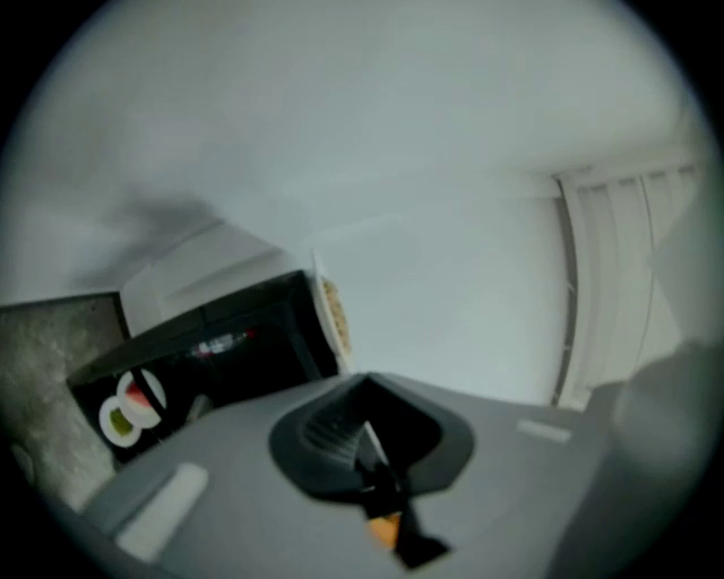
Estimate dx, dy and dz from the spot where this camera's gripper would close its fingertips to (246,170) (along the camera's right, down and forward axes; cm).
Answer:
(-27.2, -32.3, 17.9)

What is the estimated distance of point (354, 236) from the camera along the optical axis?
54.0cm

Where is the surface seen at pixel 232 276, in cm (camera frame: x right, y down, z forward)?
(-41.9, -4.4, 46.2)

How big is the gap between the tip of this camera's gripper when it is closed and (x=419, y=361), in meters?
0.62

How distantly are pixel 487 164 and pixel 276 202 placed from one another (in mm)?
831

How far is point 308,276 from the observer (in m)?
0.14

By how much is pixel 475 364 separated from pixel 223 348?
1013 mm

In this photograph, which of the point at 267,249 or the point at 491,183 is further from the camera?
the point at 491,183

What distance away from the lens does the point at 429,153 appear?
1.398ft

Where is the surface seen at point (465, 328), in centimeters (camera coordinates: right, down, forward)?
(44.4, 16.8, 67.7)

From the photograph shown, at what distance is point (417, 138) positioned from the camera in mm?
349

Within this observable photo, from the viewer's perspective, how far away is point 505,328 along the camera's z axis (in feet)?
2.42

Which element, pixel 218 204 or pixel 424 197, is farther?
pixel 424 197

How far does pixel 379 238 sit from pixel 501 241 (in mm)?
620

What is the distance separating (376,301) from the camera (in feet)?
1.91

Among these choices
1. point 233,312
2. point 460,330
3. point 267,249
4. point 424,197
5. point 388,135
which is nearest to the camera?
point 233,312

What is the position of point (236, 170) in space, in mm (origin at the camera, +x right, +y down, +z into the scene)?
(-279, -264, 275)

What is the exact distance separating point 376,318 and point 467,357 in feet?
1.66

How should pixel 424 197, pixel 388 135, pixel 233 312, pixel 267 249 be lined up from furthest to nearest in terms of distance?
1. pixel 424 197
2. pixel 267 249
3. pixel 388 135
4. pixel 233 312

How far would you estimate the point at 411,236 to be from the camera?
0.58 metres

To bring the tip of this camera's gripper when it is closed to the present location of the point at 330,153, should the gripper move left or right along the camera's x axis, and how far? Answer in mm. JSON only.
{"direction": "left", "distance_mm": 89}

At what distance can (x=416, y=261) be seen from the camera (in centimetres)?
59.5

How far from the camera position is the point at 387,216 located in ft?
1.81

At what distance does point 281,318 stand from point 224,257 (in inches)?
19.53

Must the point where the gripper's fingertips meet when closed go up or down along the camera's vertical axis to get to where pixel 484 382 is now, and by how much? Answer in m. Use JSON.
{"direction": "down", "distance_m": 0.450}

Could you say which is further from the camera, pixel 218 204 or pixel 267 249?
pixel 267 249

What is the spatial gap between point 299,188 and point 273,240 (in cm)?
17.7
